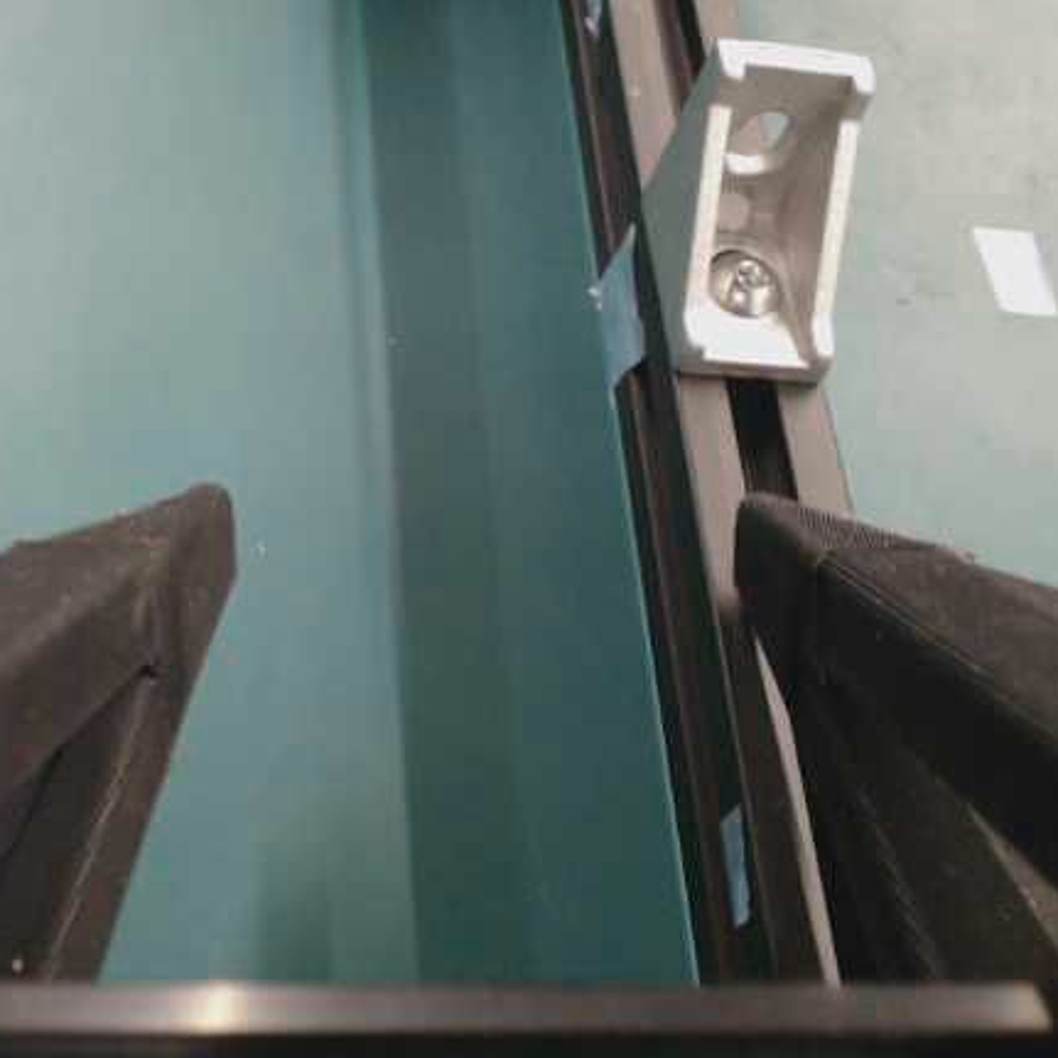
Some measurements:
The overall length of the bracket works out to 4 cm.
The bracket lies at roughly 19 cm from the camera.
